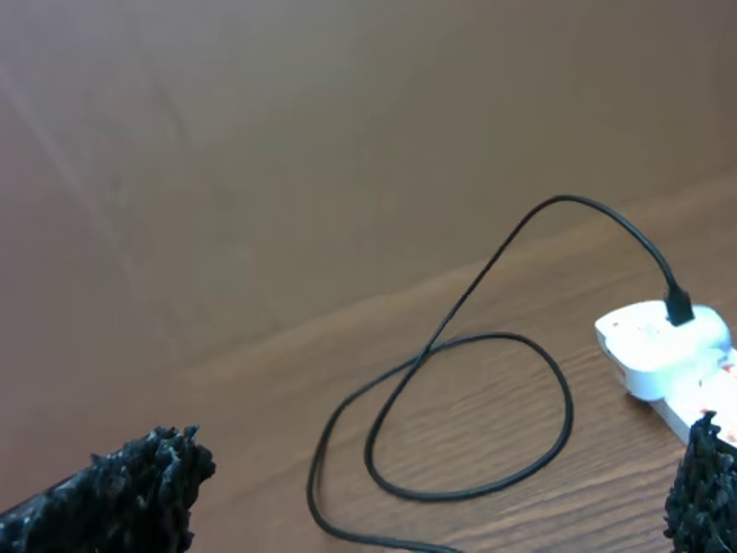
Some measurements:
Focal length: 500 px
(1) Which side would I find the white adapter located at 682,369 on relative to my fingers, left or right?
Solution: right
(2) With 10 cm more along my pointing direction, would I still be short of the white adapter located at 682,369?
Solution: Yep.
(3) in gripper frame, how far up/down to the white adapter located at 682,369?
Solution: 10.3 cm down.
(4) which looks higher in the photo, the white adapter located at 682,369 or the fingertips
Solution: The white adapter located at 682,369.
